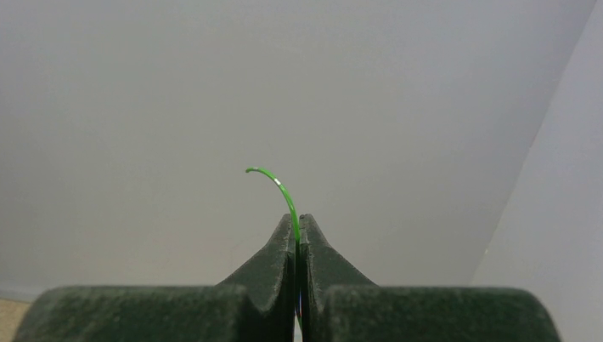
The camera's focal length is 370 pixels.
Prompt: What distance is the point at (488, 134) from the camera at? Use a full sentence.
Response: The point at (488, 134) has a depth from the camera of 62.0 centimetres.

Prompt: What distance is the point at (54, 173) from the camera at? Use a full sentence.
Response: The point at (54, 173) has a depth from the camera of 71.3 centimetres.

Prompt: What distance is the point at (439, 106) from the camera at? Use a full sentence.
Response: The point at (439, 106) has a depth from the camera of 60.6 centimetres.

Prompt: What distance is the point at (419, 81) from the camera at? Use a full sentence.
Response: The point at (419, 81) has a depth from the camera of 59.2 centimetres.

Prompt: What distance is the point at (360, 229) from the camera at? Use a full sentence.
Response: The point at (360, 229) has a depth from the camera of 71.7 centimetres.

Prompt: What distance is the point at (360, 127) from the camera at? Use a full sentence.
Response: The point at (360, 127) has a depth from the camera of 63.1 centimetres.

